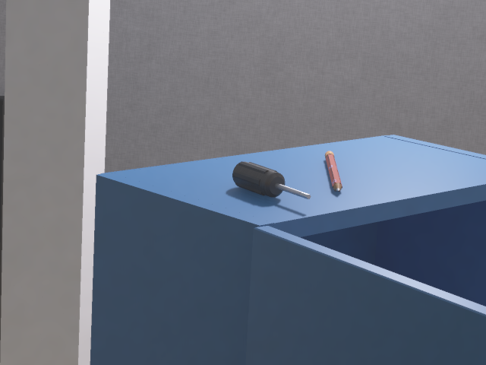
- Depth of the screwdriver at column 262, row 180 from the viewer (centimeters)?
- Around 111 cm.
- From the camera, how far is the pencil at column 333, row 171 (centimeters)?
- Around 119 cm.
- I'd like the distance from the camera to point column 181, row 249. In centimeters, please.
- Around 109 cm.
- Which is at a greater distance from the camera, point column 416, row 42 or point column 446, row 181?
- Point column 416, row 42.
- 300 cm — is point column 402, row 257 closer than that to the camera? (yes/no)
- Yes.
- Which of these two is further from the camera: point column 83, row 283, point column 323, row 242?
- Point column 83, row 283.
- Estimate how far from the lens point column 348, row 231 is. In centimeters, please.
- Around 141 cm.
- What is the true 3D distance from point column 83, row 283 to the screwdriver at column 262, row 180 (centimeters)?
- Around 197 cm.
